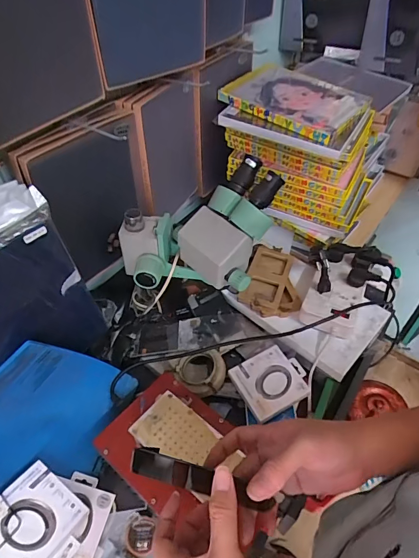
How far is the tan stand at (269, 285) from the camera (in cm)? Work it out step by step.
Edges: (264, 246), (264, 317)
Actual span ≈ 14.7 cm
Span in the image = 317 - 246 = 71 px
Focal length ≈ 380 px
Depth = focal length · actual span / span in the image = 380 · 14.7 / 71 = 78.7 cm
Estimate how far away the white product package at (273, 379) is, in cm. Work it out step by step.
Edges: (242, 399), (300, 365)
Actual span ≈ 11.8 cm
Span in the image = √((300 - 242)² + (399 - 365)²) = 67 px
Depth = focal length · actual span / span in the image = 380 · 11.8 / 67 = 66.9 cm
